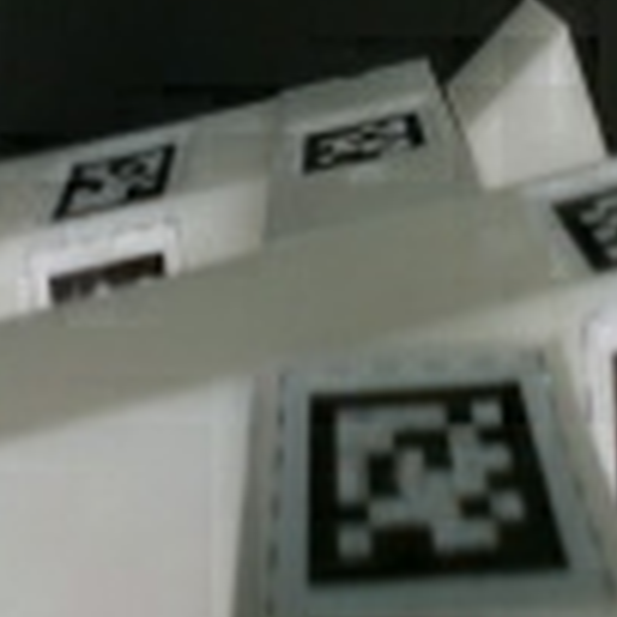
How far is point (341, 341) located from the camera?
100 millimetres

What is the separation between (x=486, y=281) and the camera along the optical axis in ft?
0.336

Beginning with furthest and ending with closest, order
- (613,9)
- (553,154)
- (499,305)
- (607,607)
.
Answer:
(613,9) → (553,154) → (499,305) → (607,607)

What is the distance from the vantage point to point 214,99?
0.639ft

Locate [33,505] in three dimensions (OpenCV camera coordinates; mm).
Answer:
(-28, 11, 100)

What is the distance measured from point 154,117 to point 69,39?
0.019 m

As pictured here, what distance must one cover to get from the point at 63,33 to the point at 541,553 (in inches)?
5.81

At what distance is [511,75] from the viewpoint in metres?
0.165

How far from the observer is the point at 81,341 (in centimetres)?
11.3

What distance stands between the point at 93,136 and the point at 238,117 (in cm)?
3.0

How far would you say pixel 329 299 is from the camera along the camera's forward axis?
0.355ft

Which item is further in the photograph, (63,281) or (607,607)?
(63,281)

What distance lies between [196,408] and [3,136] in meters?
0.114

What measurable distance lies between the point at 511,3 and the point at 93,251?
86 mm

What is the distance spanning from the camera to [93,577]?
0.331ft

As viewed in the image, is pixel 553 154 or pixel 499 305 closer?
pixel 499 305

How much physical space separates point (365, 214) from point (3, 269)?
71 mm

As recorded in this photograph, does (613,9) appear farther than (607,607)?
Yes

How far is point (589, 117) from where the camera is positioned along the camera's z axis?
0.167 metres

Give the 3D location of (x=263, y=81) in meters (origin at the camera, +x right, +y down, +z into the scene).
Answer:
(-0.009, -0.026, 0.194)

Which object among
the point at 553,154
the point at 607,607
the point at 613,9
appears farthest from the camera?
the point at 613,9

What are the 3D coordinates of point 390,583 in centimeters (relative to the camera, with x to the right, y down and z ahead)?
(0.6, 1.1, 6.6)

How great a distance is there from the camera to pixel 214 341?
0.346 ft
